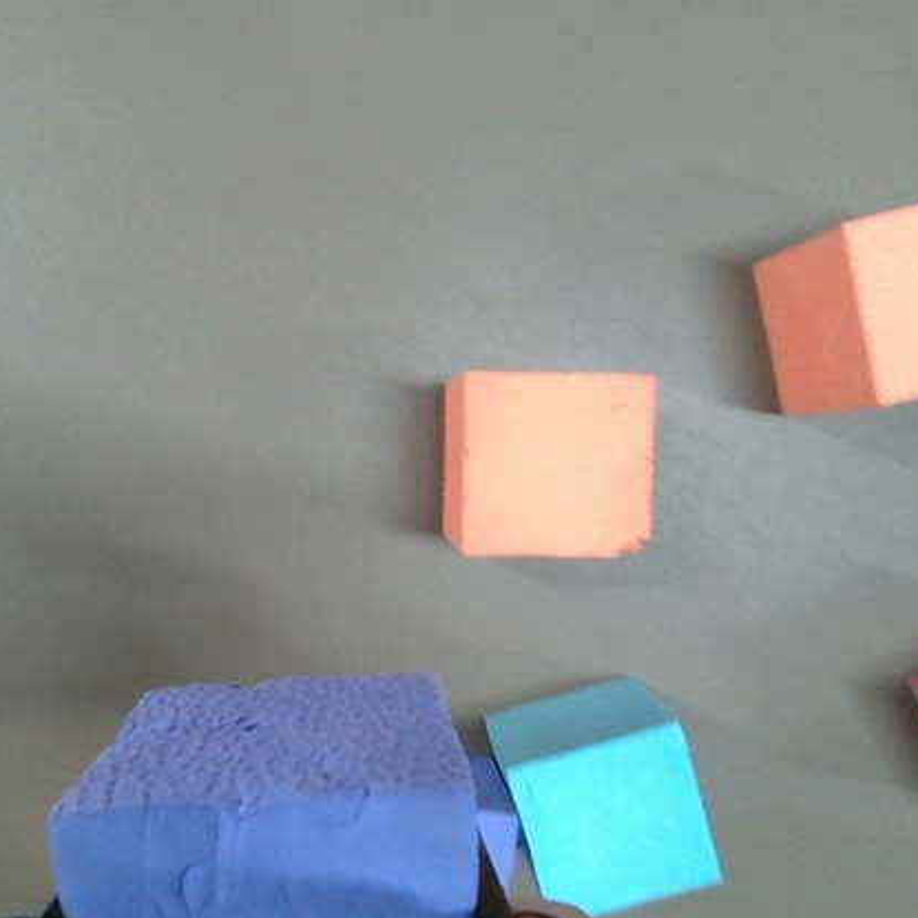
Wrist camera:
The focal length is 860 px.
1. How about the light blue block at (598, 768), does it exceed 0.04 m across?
Yes
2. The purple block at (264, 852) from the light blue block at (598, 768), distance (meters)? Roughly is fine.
0.20 m
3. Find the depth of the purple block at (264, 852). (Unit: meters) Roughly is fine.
0.12 m
